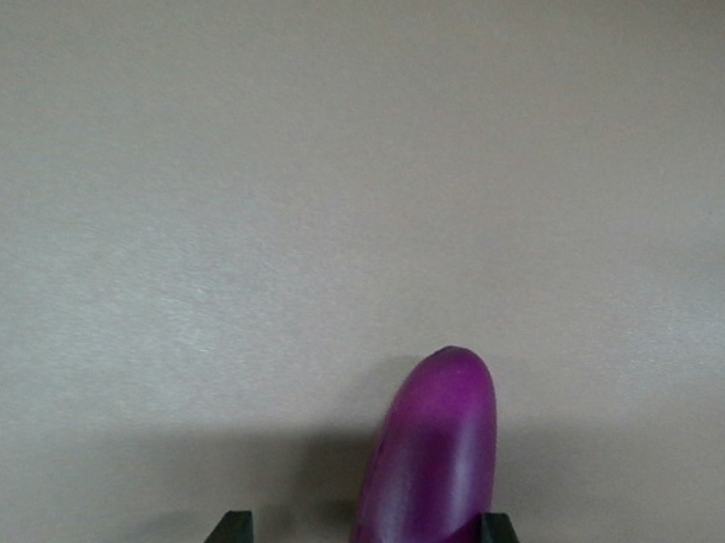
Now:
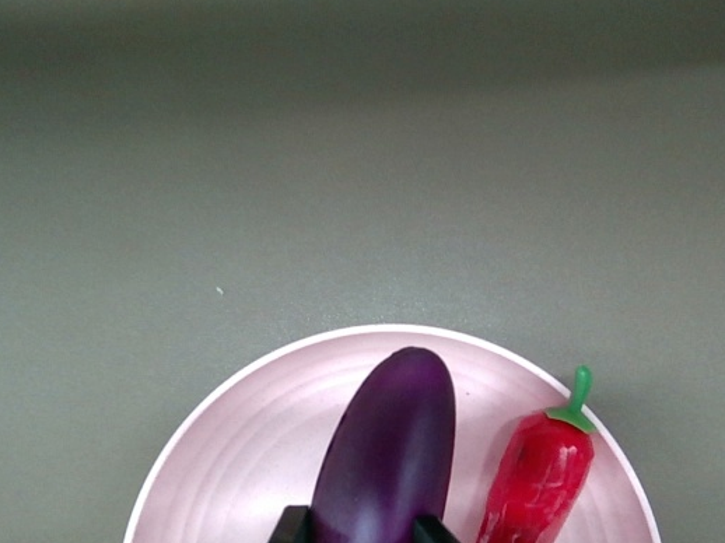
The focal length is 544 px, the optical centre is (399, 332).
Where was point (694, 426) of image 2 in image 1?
out of view
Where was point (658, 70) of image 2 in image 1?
out of view
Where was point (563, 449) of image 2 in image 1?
out of view
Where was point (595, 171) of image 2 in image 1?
out of view
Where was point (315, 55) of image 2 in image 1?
out of view
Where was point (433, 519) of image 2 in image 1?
on the gripper
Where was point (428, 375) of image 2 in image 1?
moved
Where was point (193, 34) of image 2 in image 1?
out of view
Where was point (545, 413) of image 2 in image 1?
out of view
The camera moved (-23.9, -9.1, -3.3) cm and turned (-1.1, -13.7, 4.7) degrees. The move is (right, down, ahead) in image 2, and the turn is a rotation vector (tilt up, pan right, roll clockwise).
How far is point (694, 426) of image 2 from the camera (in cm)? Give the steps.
Same point in image 1: out of view, so can't triangulate
Depth by eye: about 22.4 cm
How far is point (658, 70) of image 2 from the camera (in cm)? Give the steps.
Same point in image 1: out of view, so can't triangulate
Depth by eye: about 24.0 cm
